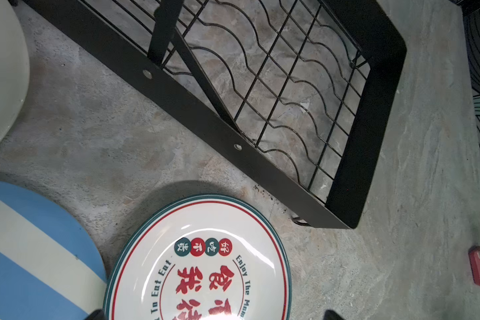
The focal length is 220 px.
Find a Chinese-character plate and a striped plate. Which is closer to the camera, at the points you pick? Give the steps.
Chinese-character plate: at (197, 307), depth ≈ 23.7 cm
Striped plate: at (3, 273), depth ≈ 17.9 cm
Compare the depths: 17.9 < 23.7
Closer to the camera: striped plate
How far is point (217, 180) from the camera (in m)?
0.261
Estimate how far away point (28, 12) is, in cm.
20.2
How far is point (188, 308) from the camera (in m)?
0.233
